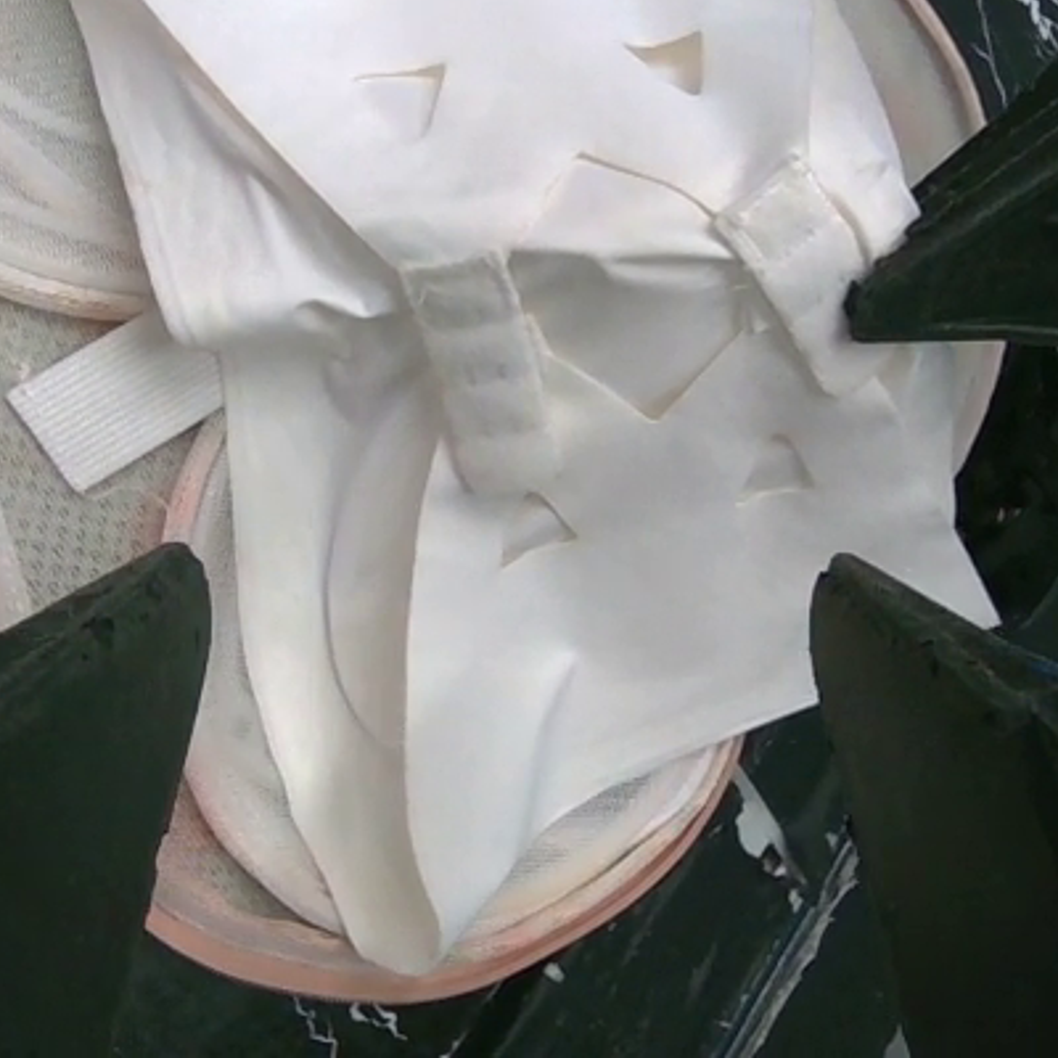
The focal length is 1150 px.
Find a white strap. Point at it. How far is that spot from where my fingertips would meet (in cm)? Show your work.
Where the fingertips would meet: pixel (506, 571), depth ≈ 14.9 cm
White strap: pixel (120, 398), depth ≈ 21.3 cm
Ahead = object depth − fingertip depth = 21.3 − 14.9 = 6.4 cm
Right of the fingertips ≈ -7.3 cm
Down from the fingertips ≈ -2.5 cm
Distance = √(ahead² + right² + down²) = √(6.4² + (-7.3)² + (-2.5)²) = 10.0 cm
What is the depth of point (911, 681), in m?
0.112
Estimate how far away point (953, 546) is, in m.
0.252
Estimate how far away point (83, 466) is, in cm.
21.0
